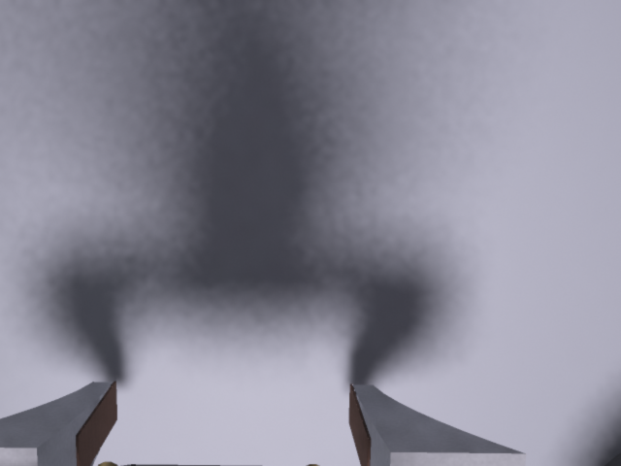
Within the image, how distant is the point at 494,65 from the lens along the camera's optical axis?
0.140 meters

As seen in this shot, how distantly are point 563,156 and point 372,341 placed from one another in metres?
0.069

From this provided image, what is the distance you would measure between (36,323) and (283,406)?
7.2cm

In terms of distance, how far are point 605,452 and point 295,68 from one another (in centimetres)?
13.6

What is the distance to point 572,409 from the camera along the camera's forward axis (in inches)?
6.15

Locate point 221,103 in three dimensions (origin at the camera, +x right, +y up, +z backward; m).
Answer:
(-0.023, 0.033, -0.137)

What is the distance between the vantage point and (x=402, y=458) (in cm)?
9.6

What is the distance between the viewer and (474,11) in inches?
5.41

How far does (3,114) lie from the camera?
13.5cm

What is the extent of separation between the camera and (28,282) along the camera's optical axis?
14.2 cm

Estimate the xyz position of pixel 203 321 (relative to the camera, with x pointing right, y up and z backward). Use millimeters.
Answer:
(-29, -24, -146)

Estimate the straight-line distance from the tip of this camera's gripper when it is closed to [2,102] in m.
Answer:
0.097

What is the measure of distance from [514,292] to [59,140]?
4.98 inches

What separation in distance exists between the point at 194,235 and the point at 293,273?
0.093 ft

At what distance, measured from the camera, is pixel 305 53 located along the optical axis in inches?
5.38

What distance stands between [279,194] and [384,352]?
5.2 centimetres

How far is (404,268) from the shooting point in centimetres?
14.7

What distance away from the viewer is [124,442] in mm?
151

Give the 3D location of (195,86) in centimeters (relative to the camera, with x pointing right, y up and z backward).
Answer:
(-2.9, 3.7, -13.6)
